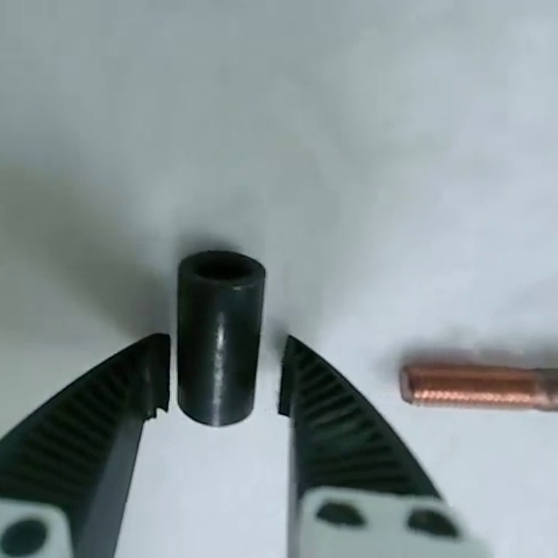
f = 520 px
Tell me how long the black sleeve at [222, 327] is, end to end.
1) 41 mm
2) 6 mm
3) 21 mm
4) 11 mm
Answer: 1)
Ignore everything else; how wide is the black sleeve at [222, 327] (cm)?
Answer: 1.9 cm.
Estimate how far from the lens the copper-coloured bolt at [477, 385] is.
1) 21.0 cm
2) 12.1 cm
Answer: 2)
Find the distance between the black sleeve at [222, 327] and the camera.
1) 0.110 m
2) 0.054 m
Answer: 1)
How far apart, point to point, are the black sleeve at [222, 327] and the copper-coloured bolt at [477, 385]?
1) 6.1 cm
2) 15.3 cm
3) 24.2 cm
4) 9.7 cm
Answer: 1)
